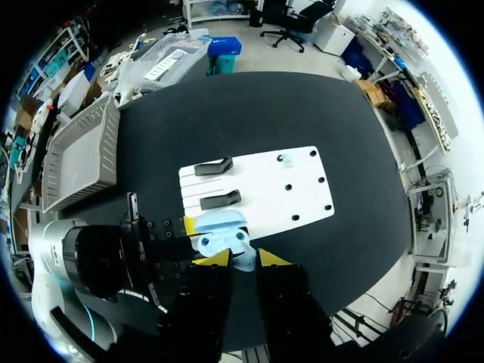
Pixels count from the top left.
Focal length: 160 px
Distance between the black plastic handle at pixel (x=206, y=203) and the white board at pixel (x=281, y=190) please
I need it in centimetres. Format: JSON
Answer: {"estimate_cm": 14.2}
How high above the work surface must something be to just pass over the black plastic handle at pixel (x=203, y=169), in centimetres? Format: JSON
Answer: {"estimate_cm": 4.6}
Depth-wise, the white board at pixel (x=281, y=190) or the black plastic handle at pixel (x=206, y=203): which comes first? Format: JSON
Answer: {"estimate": "black plastic handle"}
